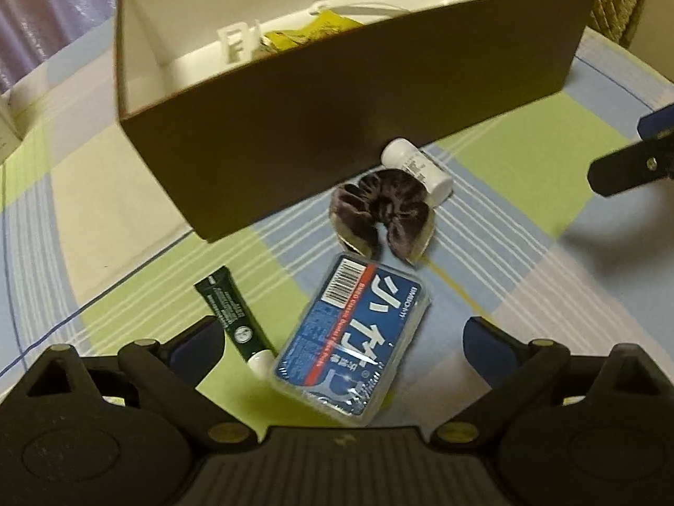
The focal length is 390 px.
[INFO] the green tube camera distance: 23 centimetres
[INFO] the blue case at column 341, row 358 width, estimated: 5 centimetres
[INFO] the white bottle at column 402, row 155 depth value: 25 centimetres
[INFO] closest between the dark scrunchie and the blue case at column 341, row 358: the blue case
